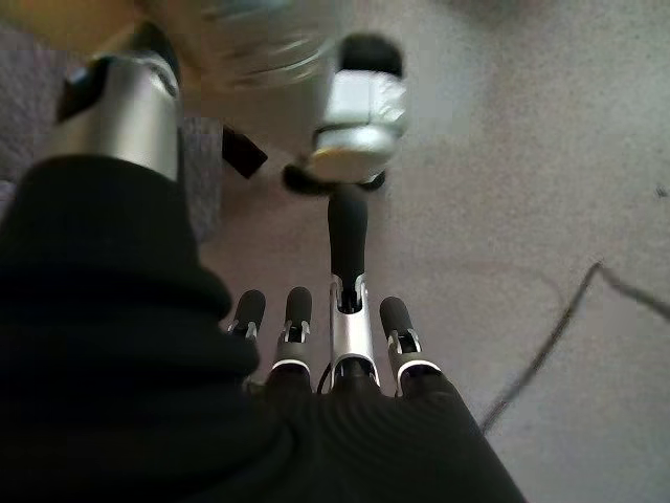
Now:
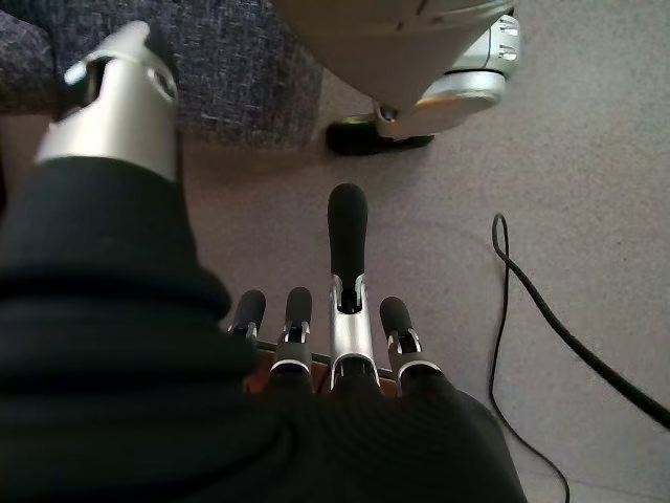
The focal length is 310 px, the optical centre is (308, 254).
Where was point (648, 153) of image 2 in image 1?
[574, 217]
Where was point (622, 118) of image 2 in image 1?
[542, 184]
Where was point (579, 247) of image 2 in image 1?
[514, 307]
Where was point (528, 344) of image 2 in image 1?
[476, 397]
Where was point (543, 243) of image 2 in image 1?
[477, 301]
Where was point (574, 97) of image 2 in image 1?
[491, 167]
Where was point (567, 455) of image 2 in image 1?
out of view
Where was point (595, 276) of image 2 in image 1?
[534, 336]
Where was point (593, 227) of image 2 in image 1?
[525, 288]
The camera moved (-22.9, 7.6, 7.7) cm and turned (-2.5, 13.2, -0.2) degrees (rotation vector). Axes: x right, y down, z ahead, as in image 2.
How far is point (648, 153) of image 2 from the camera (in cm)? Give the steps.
Match in image 1: (574, 217)
Lens distortion: too large to triangulate
Estimated depth ≈ 44.7 cm
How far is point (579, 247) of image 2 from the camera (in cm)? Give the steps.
Match in image 1: (514, 307)
Lens distortion: small
Corrected for the turn = (514, 307) rotated by (2.5, -13.2, 0.2) degrees = (422, 289)
Shift in x = 422 − 579 = -157 px
Pixels from centre = 422 − 308 = 114 px
Depth = (focal length × move right − pixels from centre × move ahead) ÷ shift = (310 × (-22.9) − 114 × 7.7) ÷ (-157) = (-7099 − 877.8) ÷ (-157) = -7976.8 ÷ (-157) = 50.8 cm
